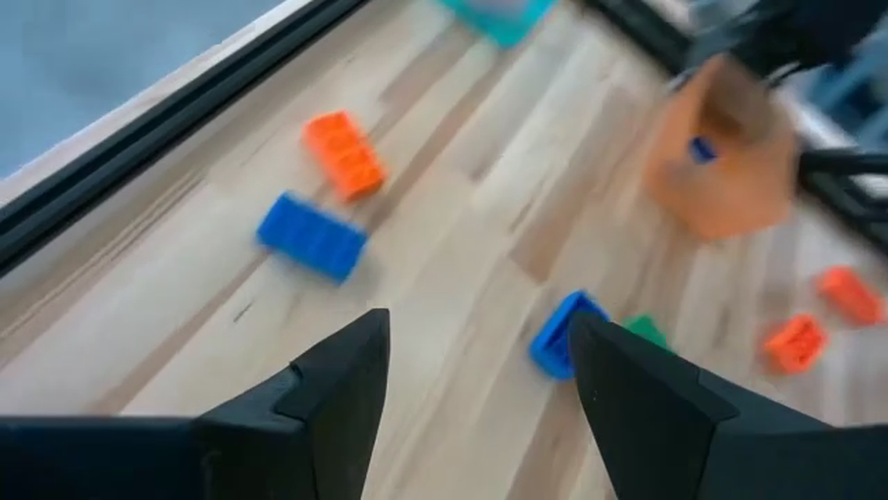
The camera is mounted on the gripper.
**Question:** Looking through the camera, which side of the blue block at x=300, y=231 does the green block at x=643, y=321 not sit on, right or left?
**Answer:** left

**Question:** To give the blue block at x=300, y=231 more sideways clearance from the green block at x=643, y=321, which way should the blue block at x=300, y=231 be slid in the image, left or right?
**Answer:** left

